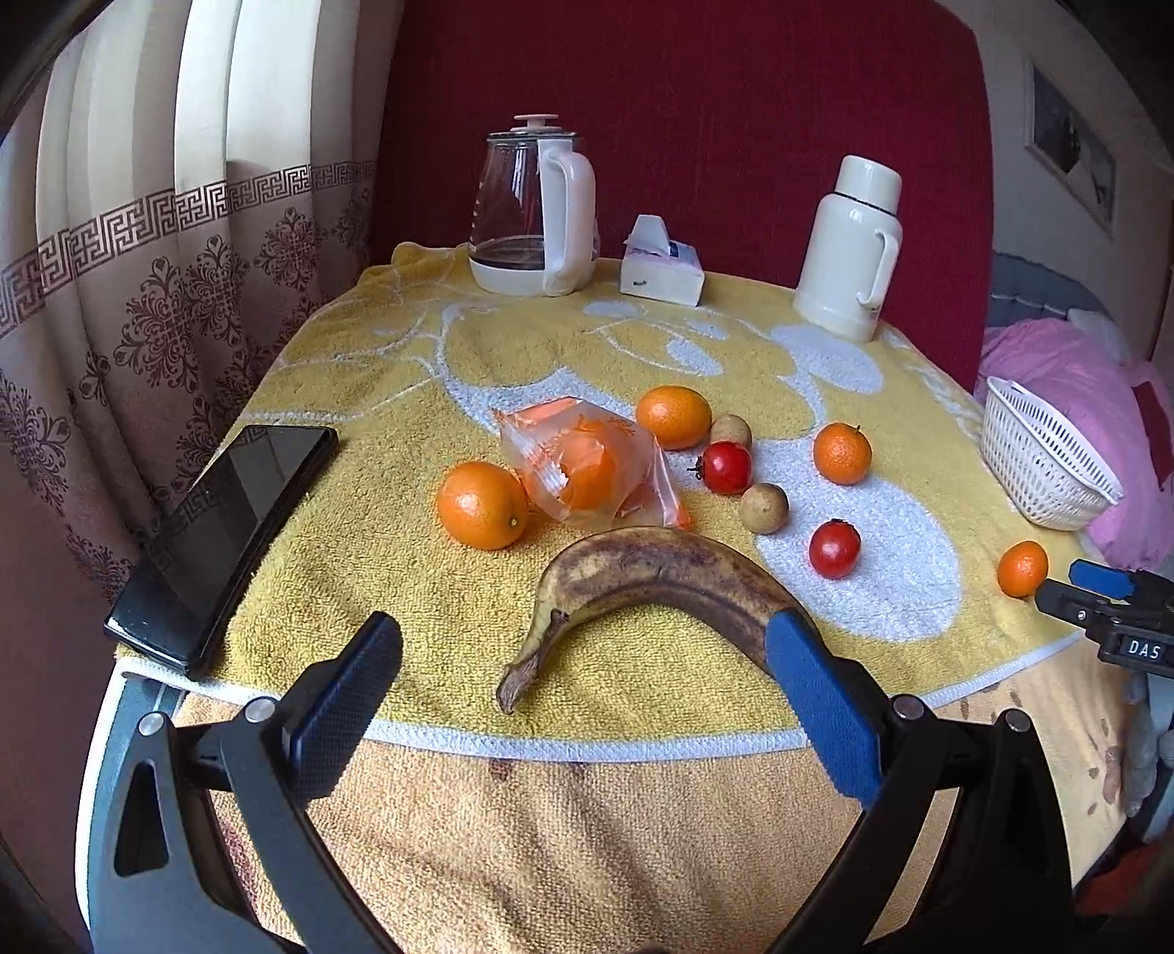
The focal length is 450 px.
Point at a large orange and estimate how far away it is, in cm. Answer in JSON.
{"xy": [483, 505], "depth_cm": 17.9}
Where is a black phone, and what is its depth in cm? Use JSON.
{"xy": [210, 548], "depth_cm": 15.5}
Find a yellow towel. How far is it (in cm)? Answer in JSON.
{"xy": [409, 362], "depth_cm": 31.3}
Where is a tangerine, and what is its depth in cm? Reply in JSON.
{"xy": [841, 452], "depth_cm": 24.1}
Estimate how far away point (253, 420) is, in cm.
24.4
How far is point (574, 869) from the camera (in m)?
0.10
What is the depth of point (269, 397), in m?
0.26
